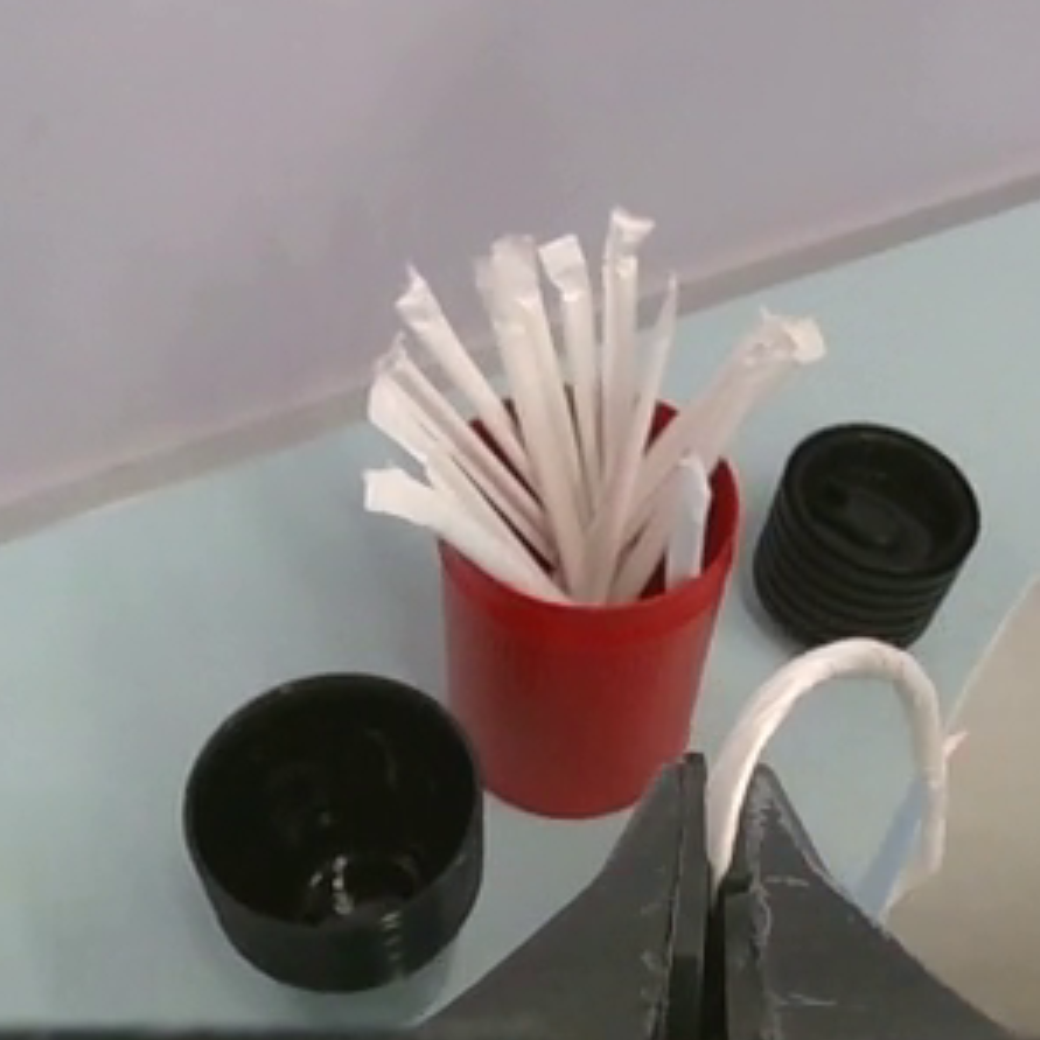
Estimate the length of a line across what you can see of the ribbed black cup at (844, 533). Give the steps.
True size ≈ 8.5 cm
Edge pixels: (774, 498), (949, 586)
Apparent size = √((949 - 774)² + (586 - 498)²) = 196 px
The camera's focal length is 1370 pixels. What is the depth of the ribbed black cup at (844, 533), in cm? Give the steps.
Distance from the camera = focal length × true size / apparent size = 1370 × 8.5 / 196 = 59.4 cm
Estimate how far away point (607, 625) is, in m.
0.462
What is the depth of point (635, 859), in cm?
11.2
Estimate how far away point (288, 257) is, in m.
0.613
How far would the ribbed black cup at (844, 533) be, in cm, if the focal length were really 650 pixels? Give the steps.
Distance from the camera = focal length × true size / apparent size = 650 × 8.5 / 196 = 28.2 cm
